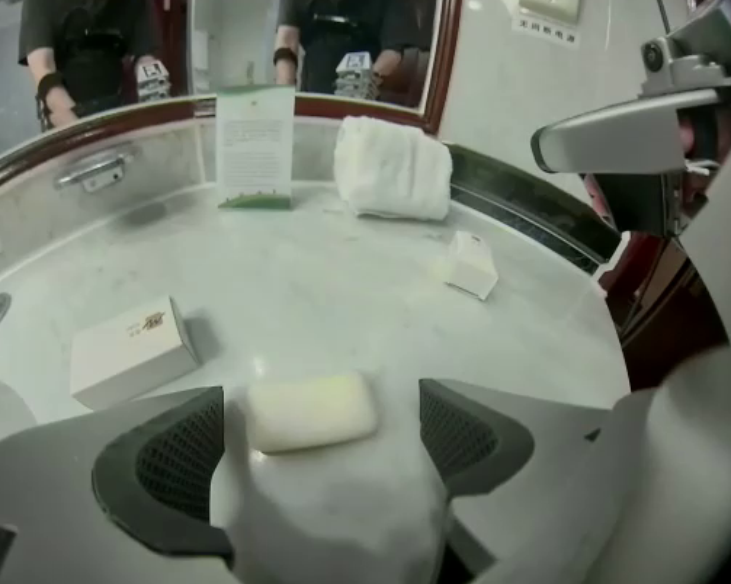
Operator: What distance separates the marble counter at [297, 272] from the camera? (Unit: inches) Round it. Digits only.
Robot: 7
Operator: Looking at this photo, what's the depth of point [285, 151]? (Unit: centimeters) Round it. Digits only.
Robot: 21
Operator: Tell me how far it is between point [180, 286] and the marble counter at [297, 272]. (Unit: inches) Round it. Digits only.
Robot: 4
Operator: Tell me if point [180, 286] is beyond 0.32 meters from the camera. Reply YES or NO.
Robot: NO.
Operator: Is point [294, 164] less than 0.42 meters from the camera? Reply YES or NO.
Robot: YES.
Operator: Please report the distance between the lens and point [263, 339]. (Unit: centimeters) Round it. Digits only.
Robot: 12
